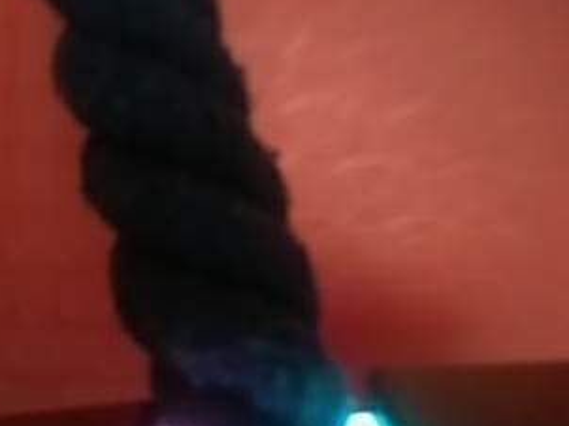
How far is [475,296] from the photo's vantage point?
96 millimetres

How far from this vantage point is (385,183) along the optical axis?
0.310ft

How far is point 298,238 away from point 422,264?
0.02 metres

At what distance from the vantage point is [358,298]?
95mm

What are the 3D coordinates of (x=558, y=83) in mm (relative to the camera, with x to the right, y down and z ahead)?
(42, -20, 94)

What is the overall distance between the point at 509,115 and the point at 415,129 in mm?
15

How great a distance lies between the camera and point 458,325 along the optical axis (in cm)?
9.6

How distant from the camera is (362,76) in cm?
9.3

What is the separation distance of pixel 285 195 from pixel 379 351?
2.8 cm

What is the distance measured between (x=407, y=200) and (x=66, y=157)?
0.05m

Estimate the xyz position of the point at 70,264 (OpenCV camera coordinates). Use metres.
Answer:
(-0.031, 0.008, 0.090)

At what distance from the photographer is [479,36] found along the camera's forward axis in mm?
93

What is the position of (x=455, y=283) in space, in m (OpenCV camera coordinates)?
(0.026, 0.011, 0.096)

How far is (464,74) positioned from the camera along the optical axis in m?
0.09

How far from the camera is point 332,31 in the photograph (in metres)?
0.09

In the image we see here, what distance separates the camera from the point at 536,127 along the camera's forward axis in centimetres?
9.5
